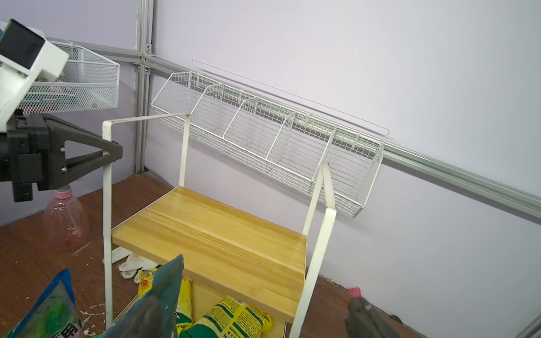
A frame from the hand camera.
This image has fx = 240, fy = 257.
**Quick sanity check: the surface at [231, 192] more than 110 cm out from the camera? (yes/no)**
no

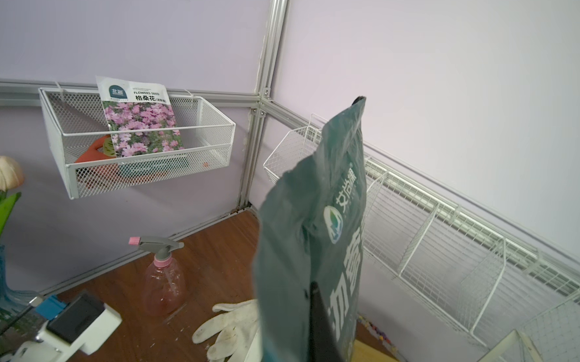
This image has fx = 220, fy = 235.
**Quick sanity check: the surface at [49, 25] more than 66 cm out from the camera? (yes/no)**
no

